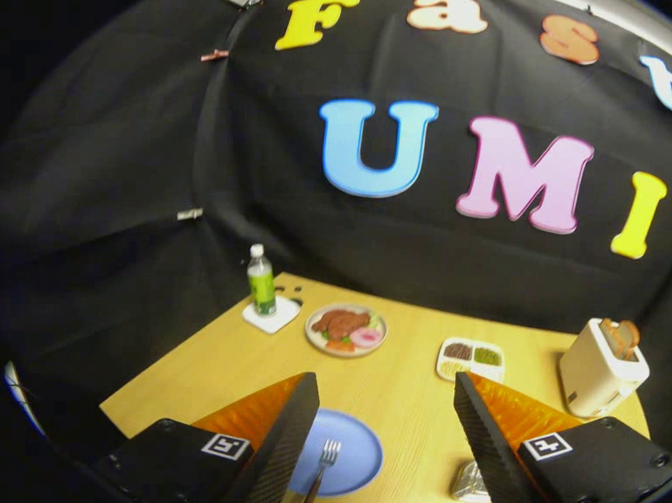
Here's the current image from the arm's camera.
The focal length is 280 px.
Q1. Please report the distance between the lens and the blue plate seen at x=350, y=454. Report lengths in centimeters. Number only.
A1. 34.9

Q2. Please report the distance between the lens and the wooden table seen at x=412, y=394. Report lengths in centimeters. Number only.
A2. 49.1

Q3. Please report the distance between the lens and the point at x=392, y=311. Report lengths in centimeters. Number only.
A3. 82.5

Q4. Please report the distance between the lens and the point at x=603, y=180. Report lengths in centimeters. Number only.
A4. 50.0

Q5. Please report the distance between the lens and the point at x=365, y=73. Report lengths in centimeters. Number only.
A5. 68.1

Q6. Please report the distance between the lens and the point at x=498, y=114. Report lengths in centimeters. Number only.
A6. 58.1

Q7. Of the two, the point at x=575, y=379 and the point at x=584, y=164, which one is farther back?
A7. point at x=584, y=164

